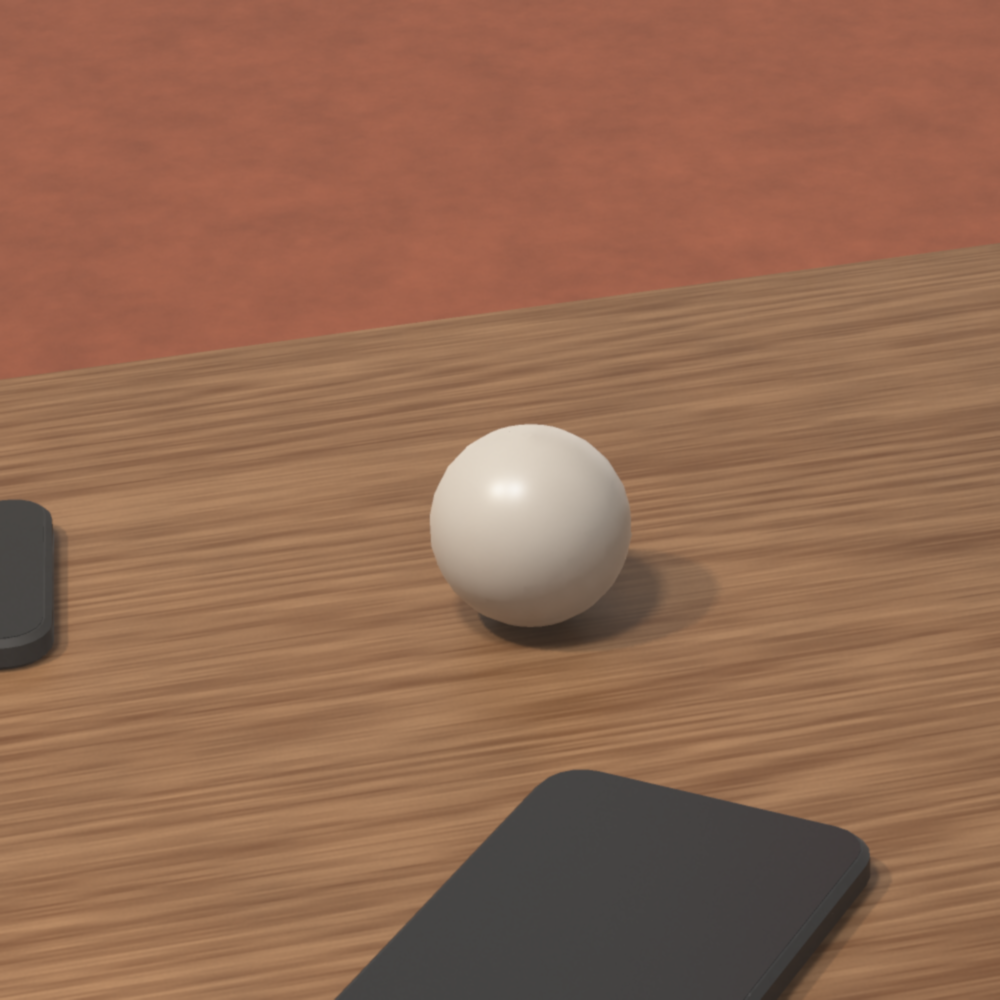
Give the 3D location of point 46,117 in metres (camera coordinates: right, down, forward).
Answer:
(-0.417, -0.352, 3.741)

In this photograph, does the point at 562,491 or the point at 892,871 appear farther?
the point at 562,491

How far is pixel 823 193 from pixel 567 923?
2.714 metres

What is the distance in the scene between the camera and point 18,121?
373.5cm

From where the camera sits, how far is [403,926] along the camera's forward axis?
0.834m

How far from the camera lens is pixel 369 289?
337.1cm

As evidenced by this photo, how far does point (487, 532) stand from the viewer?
0.930 meters

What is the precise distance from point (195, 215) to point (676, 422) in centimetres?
250.5

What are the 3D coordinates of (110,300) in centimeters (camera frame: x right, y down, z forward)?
(-32.3, -16.5, 337.4)

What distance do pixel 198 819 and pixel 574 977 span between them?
0.370 feet

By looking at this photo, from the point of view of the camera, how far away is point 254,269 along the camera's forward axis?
3418 mm

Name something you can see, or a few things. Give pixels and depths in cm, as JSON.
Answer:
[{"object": "ball", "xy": [530, 525], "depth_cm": 92.8}]

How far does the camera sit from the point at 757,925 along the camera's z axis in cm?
82.6

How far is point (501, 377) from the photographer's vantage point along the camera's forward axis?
1.077 meters

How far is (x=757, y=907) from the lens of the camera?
2.729 feet

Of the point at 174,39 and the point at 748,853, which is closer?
the point at 748,853

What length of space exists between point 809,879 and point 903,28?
10.067 feet

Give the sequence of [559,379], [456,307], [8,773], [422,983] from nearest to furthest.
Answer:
[422,983] → [8,773] → [559,379] → [456,307]
